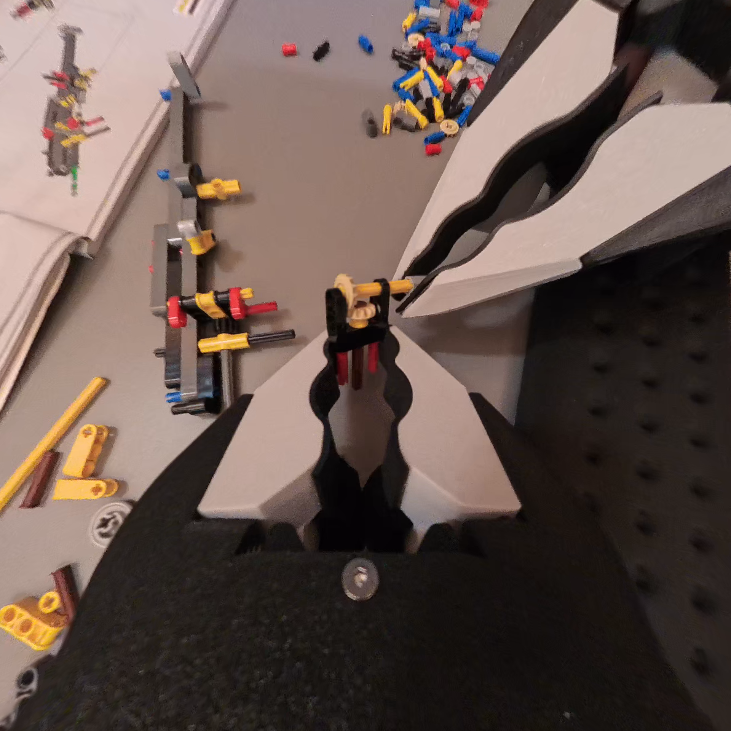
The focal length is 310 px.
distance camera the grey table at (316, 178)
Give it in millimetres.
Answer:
Roughly 196 millimetres from the viewpoint.
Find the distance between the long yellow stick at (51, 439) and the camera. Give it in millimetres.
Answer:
Roughly 141 millimetres.
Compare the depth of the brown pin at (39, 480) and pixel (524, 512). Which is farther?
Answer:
My answer is the brown pin at (39, 480).
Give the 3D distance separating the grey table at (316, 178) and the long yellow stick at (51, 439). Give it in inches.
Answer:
7.8 inches
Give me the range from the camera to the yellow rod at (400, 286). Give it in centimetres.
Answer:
Close to 12.3 centimetres.
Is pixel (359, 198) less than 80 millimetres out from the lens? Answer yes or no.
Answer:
no
